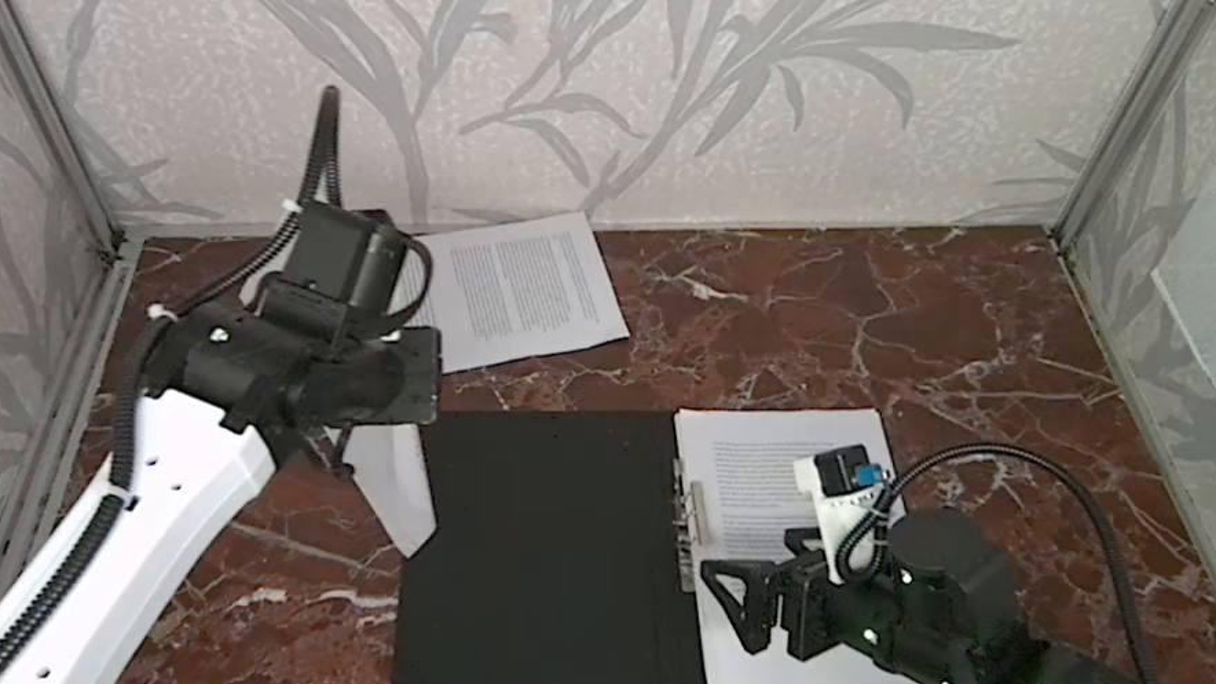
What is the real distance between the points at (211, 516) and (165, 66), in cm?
74.5
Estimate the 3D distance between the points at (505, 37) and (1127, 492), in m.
0.787
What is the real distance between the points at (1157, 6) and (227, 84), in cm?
98.7
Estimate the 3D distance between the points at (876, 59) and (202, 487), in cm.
88.9
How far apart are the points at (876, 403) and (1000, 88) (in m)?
0.385
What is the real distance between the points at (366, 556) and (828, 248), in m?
0.660
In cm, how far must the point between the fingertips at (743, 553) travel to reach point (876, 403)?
34.3
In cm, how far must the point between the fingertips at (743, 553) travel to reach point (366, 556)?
36.3
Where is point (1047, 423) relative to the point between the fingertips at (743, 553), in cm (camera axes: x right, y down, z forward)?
37.1, -8.0, 25.3
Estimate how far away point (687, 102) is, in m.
1.144
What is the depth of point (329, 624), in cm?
92.6
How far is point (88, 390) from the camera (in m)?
1.112
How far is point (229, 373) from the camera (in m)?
0.506
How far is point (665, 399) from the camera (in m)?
1.094
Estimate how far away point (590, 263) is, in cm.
121.5
